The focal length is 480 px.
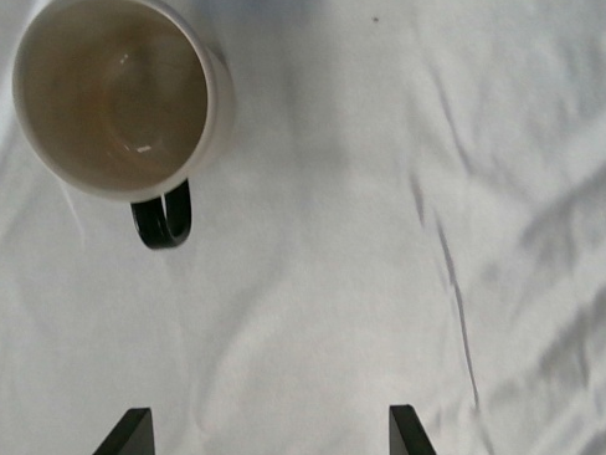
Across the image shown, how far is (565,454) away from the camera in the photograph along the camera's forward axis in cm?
34.2

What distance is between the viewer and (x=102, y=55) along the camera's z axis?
27.9 cm

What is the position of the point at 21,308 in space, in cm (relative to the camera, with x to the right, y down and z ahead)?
(-19.5, 5.7, 33.0)

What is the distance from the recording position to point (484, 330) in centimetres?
32.6

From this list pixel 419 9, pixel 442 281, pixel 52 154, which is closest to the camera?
pixel 52 154

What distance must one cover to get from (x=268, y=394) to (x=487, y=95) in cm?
24.7

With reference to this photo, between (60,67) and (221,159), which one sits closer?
(60,67)

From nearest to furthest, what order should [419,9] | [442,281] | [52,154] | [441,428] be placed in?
[52,154] → [419,9] → [442,281] → [441,428]

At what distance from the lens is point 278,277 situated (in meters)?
0.322

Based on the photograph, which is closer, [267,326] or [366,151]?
[366,151]

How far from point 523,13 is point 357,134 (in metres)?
0.120

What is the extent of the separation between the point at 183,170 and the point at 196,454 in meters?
0.224

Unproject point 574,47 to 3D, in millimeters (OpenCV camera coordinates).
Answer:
(163, -108, 291)

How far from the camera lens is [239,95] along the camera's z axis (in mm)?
300

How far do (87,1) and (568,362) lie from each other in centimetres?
36.4

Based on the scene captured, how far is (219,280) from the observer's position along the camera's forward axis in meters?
0.323

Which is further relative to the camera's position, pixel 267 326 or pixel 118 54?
pixel 267 326

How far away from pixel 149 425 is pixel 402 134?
0.736 ft

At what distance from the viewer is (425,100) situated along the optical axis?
29.8 cm

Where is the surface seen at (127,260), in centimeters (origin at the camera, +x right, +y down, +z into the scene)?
(-11.8, 2.2, 32.2)

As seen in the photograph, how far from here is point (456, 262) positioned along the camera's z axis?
0.317 metres

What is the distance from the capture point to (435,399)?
33.6 centimetres

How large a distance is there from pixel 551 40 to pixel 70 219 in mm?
323
